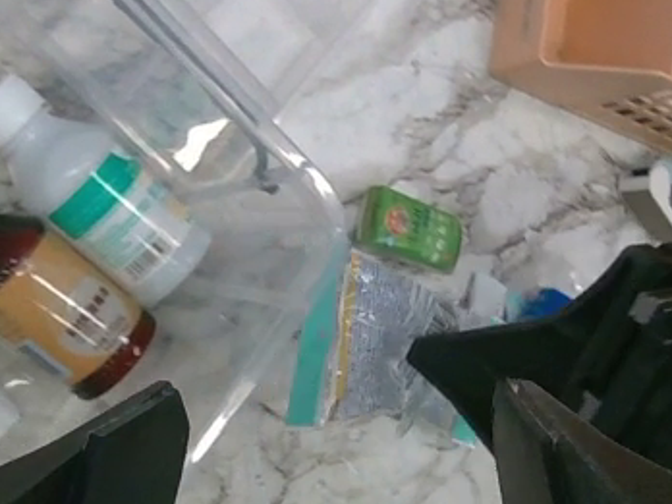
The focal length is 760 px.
nearer item, the spot at pixel (466, 280) vs the spot at pixel (253, 265) = The spot at pixel (253, 265)
farther item, the spot at pixel (149, 381) vs the spot at pixel (645, 176) = The spot at pixel (645, 176)
depth of the spot at pixel (321, 485) = 0.40 meters
lens-to-spot at pixel (273, 327) distance = 0.25 meters
the spot at pixel (311, 207) depth value = 0.26 meters
